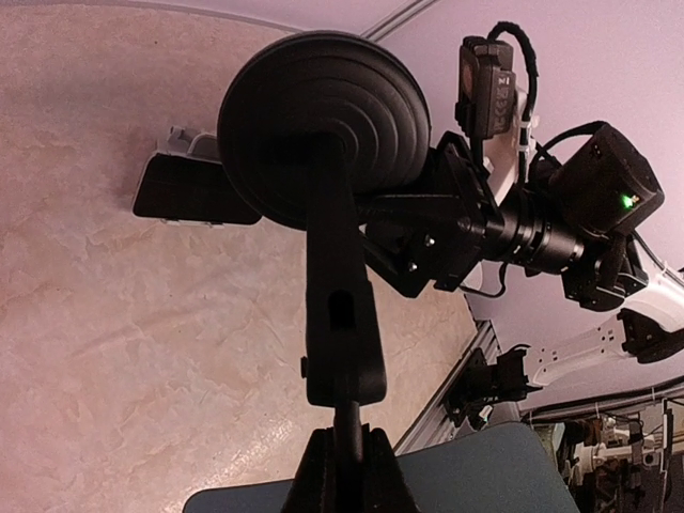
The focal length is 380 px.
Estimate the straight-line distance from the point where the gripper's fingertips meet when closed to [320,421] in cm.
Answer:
35.0

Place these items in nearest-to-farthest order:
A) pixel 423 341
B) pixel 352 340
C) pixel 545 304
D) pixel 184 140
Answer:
pixel 352 340
pixel 184 140
pixel 423 341
pixel 545 304

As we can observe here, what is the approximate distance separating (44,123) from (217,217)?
0.211 m

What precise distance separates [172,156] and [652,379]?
1.006 meters

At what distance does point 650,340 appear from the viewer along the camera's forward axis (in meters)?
0.390

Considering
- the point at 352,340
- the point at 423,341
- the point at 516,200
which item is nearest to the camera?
the point at 352,340

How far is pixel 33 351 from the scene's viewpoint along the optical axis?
0.224 metres

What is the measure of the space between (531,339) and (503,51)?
2.581ft

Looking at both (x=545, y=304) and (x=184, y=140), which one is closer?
(x=184, y=140)

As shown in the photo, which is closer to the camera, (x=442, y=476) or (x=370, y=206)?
(x=442, y=476)

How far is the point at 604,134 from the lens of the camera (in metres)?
0.185

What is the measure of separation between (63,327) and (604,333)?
2.223 feet

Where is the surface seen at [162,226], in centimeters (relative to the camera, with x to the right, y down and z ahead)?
(-18.0, -3.1, 34.9)

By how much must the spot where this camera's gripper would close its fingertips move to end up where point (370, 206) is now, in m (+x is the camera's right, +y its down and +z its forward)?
(0.012, -0.076, 0.096)

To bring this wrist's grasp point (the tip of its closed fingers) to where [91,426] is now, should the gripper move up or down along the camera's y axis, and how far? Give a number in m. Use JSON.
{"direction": "down", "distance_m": 0.088}

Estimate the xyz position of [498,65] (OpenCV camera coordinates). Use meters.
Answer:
(0.078, -0.096, 0.162)

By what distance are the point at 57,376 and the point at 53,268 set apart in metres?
0.091

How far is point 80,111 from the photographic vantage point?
303 millimetres

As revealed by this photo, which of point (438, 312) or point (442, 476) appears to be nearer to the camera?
point (442, 476)

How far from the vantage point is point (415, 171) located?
0.205 m

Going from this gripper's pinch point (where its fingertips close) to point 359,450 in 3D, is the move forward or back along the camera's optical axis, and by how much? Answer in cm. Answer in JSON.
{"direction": "back", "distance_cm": 2.0}

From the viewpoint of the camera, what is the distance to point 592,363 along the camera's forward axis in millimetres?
490

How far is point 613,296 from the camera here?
236 millimetres

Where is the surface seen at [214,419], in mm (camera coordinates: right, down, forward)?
(-123, 155, 324)

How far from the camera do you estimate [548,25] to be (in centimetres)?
58.2

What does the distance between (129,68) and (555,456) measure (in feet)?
3.735

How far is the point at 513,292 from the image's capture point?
80.0 centimetres
